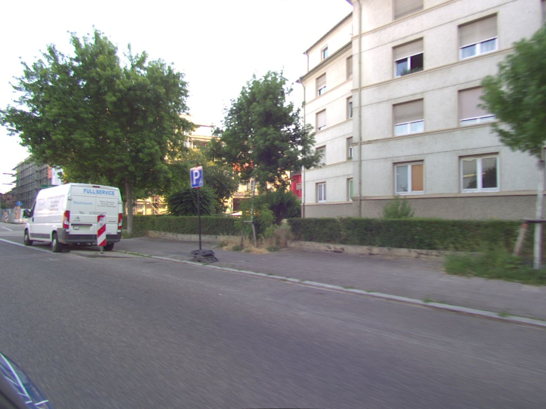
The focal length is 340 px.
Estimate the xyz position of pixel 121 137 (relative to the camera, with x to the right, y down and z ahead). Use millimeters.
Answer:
(-8093, -3495, 18538)

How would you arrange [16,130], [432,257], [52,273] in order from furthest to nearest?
1. [16,130]
2. [432,257]
3. [52,273]

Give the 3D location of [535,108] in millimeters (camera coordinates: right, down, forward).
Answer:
(5536, -1965, 6990)

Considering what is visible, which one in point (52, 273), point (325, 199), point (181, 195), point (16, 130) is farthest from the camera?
point (325, 199)

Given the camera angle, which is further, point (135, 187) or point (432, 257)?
point (135, 187)

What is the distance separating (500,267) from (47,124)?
750 inches

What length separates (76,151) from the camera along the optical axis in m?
17.8

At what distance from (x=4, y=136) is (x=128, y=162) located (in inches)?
213

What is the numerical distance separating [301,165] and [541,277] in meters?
7.49

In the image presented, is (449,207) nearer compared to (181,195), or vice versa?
(449,207)

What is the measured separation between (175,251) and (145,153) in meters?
7.23

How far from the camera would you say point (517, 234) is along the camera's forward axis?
8278 mm

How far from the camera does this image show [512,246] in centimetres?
847

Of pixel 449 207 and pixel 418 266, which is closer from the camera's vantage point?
pixel 418 266

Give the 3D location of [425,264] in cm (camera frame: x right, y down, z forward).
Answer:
(418, 160, 922)

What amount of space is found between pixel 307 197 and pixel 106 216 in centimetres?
1980

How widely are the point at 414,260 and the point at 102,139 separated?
17.2 meters

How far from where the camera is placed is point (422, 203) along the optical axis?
650 inches

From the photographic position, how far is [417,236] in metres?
9.81

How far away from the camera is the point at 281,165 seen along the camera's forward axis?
11841mm

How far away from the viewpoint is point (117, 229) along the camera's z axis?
13.5 meters

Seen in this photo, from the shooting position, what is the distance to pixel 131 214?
20.7 m

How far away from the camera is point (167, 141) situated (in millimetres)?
18977
